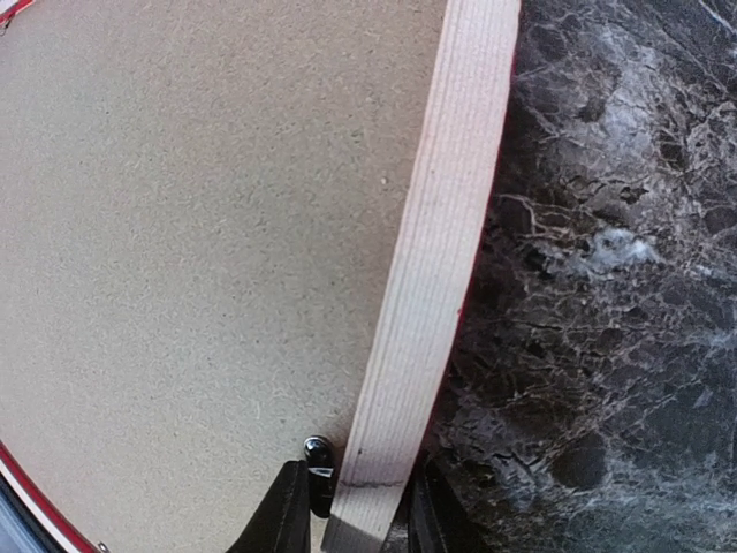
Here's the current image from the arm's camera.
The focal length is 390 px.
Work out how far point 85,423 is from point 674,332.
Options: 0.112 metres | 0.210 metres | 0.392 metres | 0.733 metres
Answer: 0.210 metres
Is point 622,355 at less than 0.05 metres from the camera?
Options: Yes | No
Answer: No
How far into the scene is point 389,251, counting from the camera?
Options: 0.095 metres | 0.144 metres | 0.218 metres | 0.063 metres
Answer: 0.095 metres
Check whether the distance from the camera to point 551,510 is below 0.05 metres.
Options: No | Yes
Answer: No
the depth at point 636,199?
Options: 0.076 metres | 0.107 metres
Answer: 0.076 metres
